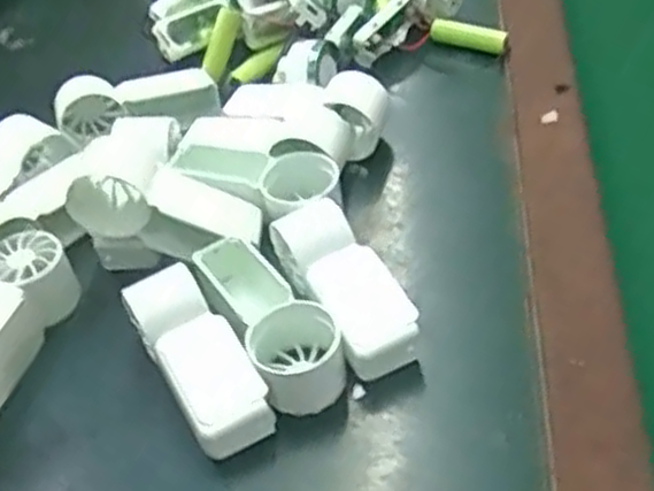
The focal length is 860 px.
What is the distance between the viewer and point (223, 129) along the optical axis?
49.9 centimetres

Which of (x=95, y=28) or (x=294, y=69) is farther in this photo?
(x=95, y=28)

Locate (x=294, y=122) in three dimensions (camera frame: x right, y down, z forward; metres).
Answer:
(-0.017, -0.067, 0.474)

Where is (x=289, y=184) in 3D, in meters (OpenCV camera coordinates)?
(-0.020, -0.031, 0.450)

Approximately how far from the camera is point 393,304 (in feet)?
1.250

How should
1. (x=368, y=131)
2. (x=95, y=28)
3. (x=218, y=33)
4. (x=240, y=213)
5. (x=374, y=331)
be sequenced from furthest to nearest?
(x=95, y=28) > (x=218, y=33) > (x=368, y=131) > (x=240, y=213) > (x=374, y=331)

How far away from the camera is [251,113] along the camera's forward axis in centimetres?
49.6

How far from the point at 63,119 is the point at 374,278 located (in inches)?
9.00

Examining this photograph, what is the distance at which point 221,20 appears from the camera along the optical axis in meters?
0.549

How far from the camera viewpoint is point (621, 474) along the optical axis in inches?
13.35

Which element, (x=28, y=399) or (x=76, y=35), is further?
(x=76, y=35)

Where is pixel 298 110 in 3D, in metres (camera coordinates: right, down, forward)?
(-0.015, -0.073, 0.476)

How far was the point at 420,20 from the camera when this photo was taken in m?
0.561

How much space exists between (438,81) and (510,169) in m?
0.091

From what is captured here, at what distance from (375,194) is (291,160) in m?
0.063

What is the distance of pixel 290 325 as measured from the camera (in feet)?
1.267

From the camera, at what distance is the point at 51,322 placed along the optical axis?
0.434 metres

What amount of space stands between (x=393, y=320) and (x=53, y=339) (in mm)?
172

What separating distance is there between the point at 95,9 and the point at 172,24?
0.166 metres

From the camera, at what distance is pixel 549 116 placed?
1.632 feet

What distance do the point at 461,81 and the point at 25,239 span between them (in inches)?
10.86

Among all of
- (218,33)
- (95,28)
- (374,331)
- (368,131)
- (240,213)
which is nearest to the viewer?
(374,331)
